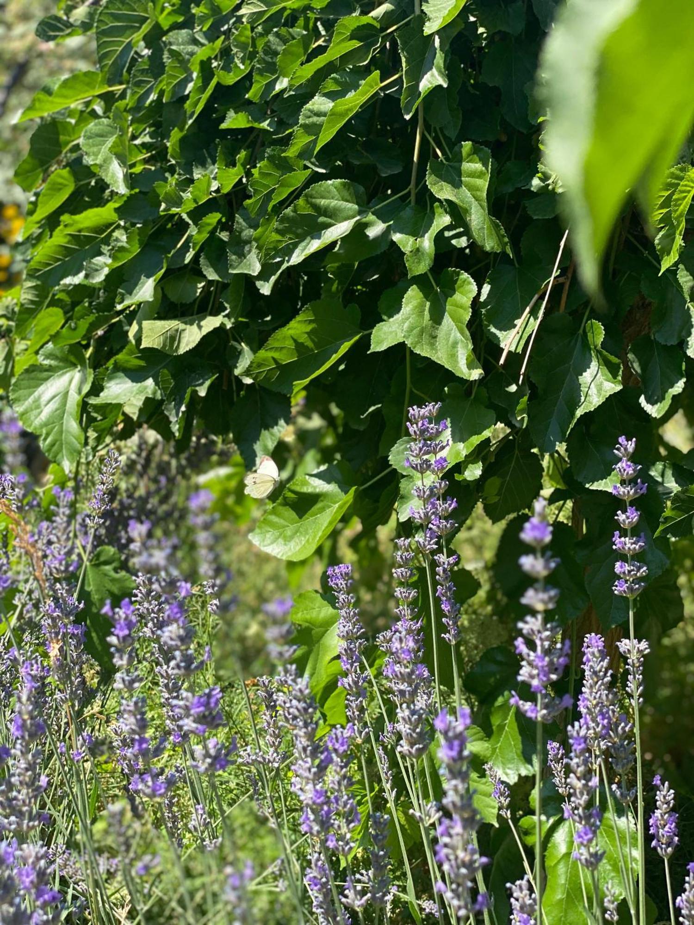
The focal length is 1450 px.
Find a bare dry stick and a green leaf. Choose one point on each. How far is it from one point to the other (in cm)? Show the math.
Bare dry stick: at (542, 308), depth ≈ 111.8 cm
Green leaf: at (568, 377), depth ≈ 111.7 cm
Offset across the image ≈ 5.7 cm
Depth offset = 111.8 - 111.7 = 0.1 cm
Total distance = sqrt(offset across the image^2 + depth offset^2) = sqrt(5.7^2 + 0.1^2) = 5.7 cm
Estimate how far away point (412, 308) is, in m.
1.139
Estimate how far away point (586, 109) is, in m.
0.499
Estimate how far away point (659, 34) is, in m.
0.512
